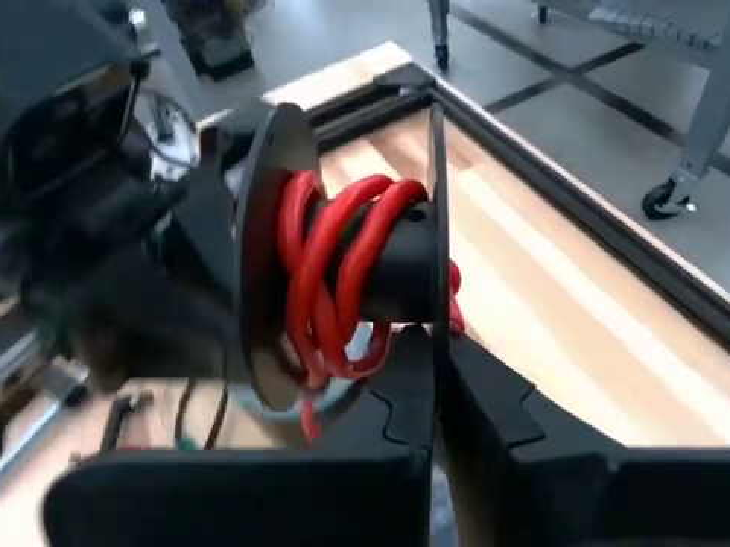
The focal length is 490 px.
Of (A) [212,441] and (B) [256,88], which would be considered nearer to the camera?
(A) [212,441]

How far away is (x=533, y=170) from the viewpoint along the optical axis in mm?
490

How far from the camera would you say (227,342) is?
0.516 ft

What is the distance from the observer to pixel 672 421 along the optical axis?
12.84 inches

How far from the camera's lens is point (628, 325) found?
37.6 cm

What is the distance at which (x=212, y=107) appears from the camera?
2.32 meters

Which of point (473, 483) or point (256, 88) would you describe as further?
point (256, 88)

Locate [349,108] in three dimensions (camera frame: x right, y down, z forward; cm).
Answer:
(-1.9, -20.8, 61.9)

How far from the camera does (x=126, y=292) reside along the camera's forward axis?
0.15 m

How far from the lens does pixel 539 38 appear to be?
215.5 centimetres

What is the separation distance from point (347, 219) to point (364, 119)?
512mm

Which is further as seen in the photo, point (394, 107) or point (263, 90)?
point (263, 90)

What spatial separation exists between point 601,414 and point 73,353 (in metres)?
0.32

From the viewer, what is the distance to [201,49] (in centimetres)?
237.4

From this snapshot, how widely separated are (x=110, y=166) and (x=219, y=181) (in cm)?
3.7

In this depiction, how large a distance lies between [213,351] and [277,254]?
0.212 feet

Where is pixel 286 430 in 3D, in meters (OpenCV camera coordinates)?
(-0.052, 0.104, 0.329)

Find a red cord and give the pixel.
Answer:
[339, 274]
